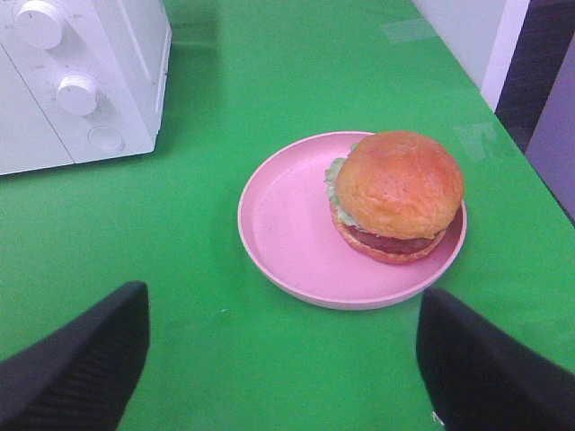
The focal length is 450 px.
If you ran np.flipud on the photo, which side would the burger at (399, 193) appear on, left or right? Right
If this photo were placed immediately to the right of another photo, would the burger at (399, 193) be closer to the join than to this photo's outer edge? No
